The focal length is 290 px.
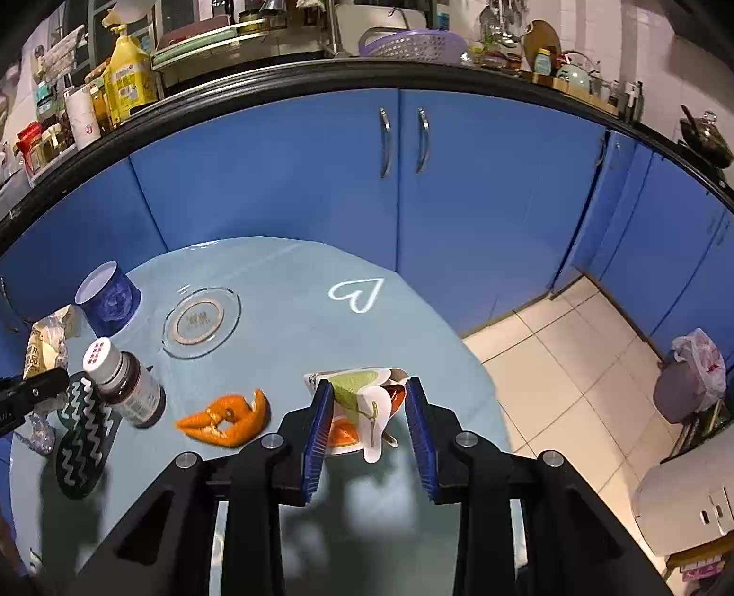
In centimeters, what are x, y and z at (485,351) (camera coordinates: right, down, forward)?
(39.0, 17.3, 89.3)

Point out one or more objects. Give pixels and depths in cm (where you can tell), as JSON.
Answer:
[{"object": "orange peel", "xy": [225, 419], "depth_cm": 16.5}, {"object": "bagged bin", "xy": [691, 379]}]

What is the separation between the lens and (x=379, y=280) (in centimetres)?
26.5

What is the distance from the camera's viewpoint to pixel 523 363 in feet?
2.79

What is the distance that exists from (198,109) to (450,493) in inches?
15.57

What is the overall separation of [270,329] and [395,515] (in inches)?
6.56

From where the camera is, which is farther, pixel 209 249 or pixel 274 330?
pixel 209 249

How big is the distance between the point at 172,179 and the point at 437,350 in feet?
1.19

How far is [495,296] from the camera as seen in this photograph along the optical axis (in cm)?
83.8

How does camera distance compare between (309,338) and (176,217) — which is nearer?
(309,338)

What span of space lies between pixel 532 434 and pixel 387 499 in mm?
769

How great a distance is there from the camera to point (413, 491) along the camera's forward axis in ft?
0.45

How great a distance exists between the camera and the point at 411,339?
0.707ft

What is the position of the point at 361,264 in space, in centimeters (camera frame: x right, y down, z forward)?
(-0.5, -3.3, 28.5)

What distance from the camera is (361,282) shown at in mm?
264

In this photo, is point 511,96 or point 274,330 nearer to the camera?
point 274,330

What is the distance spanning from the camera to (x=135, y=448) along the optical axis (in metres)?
0.14

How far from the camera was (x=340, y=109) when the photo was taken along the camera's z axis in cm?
32.3
